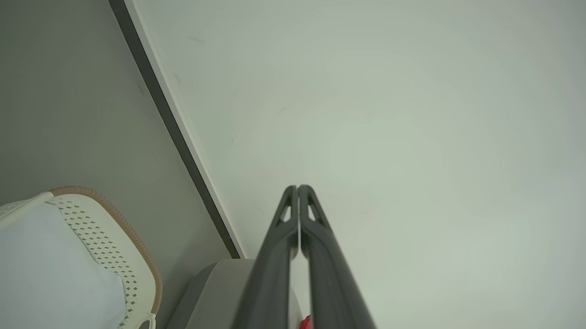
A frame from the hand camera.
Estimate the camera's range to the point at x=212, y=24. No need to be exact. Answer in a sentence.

Seen from the camera, the point at x=212, y=24 lies at a depth of 21 inches.

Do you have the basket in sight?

Yes

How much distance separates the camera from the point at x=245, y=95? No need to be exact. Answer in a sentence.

The distance from the camera to the point at x=245, y=95 is 25 inches.

